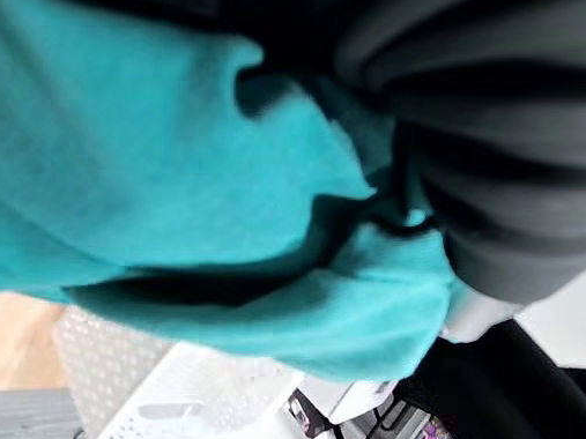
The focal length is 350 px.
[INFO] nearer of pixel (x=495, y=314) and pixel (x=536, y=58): Pixel (x=536, y=58)
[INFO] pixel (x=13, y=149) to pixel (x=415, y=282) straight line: 3.6 inches
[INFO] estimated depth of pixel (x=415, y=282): 3.4 inches
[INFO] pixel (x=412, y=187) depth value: 3.2 inches
